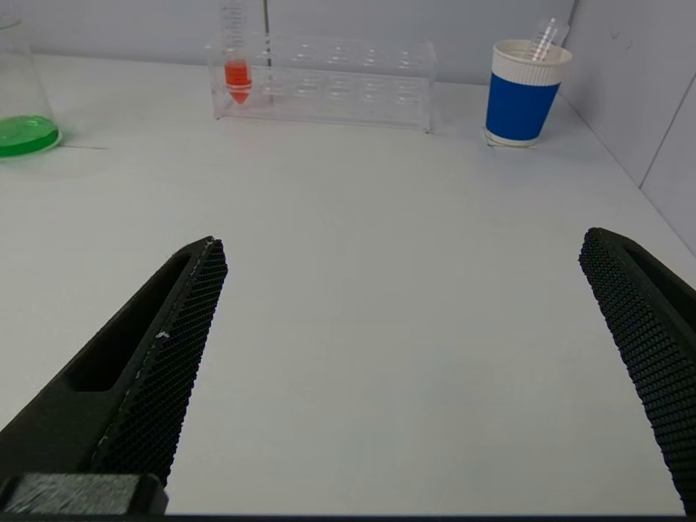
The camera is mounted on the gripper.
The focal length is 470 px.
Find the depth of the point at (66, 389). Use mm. 78 mm.
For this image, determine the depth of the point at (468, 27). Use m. 0.621 m.
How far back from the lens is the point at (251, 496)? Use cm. 20.7 cm.
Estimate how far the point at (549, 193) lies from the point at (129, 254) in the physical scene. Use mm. 355 mm.
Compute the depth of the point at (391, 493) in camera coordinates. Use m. 0.209 m.
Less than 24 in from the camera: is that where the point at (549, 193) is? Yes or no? Yes.
